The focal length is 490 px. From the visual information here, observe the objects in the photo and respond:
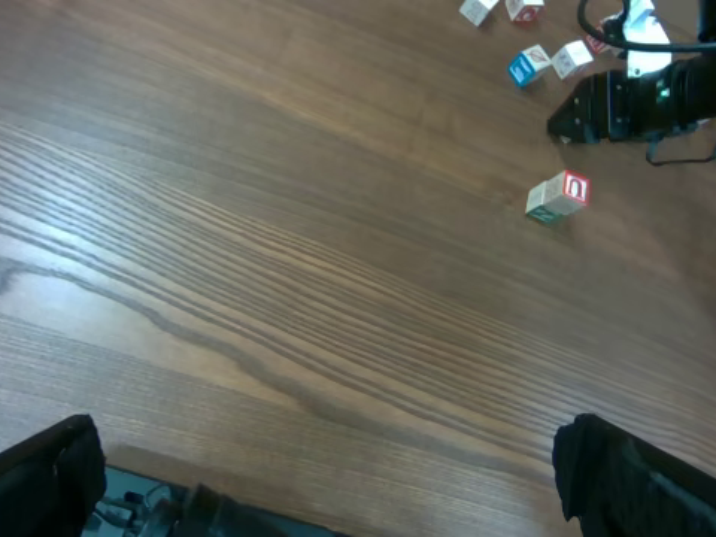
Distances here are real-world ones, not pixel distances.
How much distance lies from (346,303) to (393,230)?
3.57 inches

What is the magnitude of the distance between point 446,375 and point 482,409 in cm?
4.8

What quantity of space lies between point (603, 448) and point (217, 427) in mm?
362

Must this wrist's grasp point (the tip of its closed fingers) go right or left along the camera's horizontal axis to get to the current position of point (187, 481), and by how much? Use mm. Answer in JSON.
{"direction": "left", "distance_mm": 131}

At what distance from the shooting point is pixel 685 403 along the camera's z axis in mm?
537

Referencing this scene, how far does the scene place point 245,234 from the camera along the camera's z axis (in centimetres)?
44.3

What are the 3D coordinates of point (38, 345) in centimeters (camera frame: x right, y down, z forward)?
(-25.4, 6.1, 37.1)

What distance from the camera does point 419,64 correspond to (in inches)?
21.81

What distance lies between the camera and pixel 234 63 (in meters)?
0.486

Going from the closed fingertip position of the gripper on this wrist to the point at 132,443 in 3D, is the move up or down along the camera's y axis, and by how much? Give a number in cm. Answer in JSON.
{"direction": "down", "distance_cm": 10.4}

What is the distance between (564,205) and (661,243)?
178mm

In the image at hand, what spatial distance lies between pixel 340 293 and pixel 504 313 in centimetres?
17.3

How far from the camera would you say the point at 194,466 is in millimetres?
381

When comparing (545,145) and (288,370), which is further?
(545,145)

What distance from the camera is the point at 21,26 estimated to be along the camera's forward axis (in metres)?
0.433

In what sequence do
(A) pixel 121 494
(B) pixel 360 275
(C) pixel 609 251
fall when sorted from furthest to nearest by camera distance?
(C) pixel 609 251 → (B) pixel 360 275 → (A) pixel 121 494

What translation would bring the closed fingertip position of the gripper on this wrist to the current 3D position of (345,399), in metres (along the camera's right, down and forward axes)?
(-0.007, 0.082, 0.336)

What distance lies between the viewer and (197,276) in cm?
42.1

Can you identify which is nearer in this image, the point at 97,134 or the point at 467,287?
the point at 97,134

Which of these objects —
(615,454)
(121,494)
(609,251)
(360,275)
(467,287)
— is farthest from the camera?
(609,251)

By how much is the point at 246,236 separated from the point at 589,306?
37.2cm

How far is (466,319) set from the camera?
48.6cm

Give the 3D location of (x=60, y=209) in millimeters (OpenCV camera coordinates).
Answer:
(-254, -50, 401)

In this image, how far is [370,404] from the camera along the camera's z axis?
0.436 m

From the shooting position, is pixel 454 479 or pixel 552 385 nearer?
pixel 454 479

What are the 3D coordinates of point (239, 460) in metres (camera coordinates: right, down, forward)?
(-0.098, 0.157, 0.393)

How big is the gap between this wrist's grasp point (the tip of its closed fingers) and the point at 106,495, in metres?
0.322
